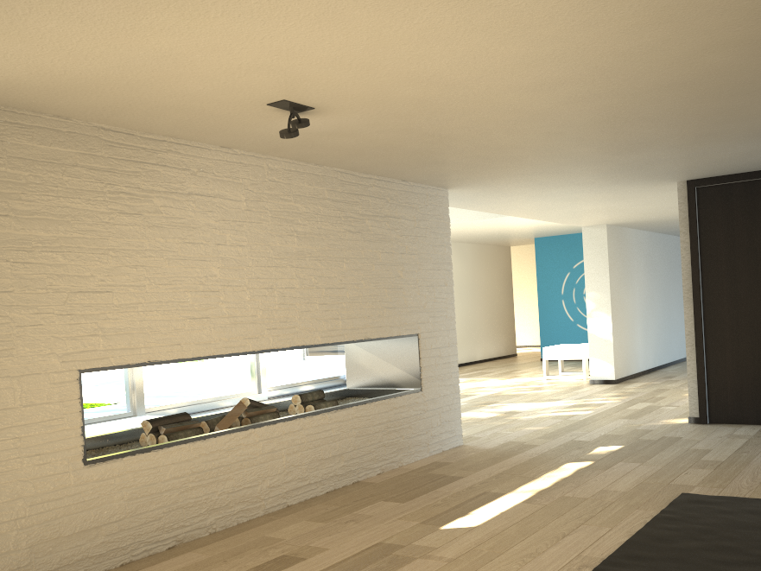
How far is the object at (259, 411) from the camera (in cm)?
454.6
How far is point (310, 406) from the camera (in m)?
4.955
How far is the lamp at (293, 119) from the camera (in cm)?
330.5
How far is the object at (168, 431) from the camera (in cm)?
402.6
